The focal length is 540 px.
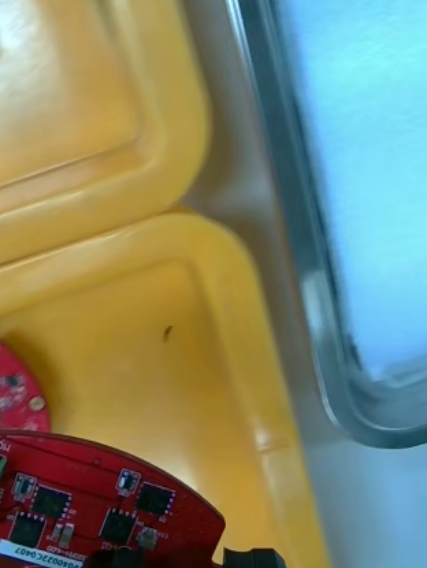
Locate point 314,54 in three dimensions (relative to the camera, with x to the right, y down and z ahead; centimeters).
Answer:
(3.9, -9.0, 21.7)

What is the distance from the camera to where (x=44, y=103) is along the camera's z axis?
0.211 m

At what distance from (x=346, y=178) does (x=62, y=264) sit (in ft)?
0.424

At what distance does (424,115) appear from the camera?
0.753ft

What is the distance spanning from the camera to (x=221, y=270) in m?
0.171

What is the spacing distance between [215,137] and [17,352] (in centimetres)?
12.8

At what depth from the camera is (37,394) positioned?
0.755 ft

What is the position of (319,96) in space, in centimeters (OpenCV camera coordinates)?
(4.2, -7.5, 22.2)

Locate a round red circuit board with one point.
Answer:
(49, 531)

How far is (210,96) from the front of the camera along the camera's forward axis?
0.722ft

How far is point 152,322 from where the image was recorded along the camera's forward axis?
0.242 metres

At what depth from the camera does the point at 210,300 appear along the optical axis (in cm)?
17.5

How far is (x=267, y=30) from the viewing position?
0.625 feet

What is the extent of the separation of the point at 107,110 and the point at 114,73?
0.55 inches

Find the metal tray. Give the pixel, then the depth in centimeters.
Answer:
(323, 340), 22.7 centimeters

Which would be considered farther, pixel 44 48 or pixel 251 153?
pixel 251 153

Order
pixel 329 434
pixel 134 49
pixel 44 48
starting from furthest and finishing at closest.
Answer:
pixel 329 434, pixel 44 48, pixel 134 49

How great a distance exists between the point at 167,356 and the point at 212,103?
112 millimetres

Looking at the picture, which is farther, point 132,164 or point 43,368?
point 43,368
